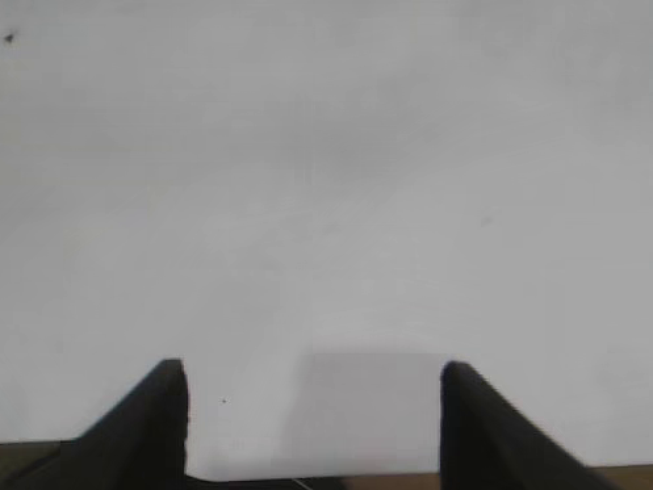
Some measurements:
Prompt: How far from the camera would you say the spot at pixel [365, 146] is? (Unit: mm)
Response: 345 millimetres.

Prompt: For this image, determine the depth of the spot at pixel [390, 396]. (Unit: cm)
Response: 32.3 centimetres.

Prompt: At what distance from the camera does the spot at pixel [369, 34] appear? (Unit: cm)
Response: 35.3 centimetres.

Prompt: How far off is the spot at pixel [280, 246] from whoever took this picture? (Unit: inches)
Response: 13.4 inches.

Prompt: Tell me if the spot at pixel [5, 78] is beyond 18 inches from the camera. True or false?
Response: False.

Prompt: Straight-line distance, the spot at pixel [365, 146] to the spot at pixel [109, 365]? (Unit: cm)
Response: 16.9 centimetres.

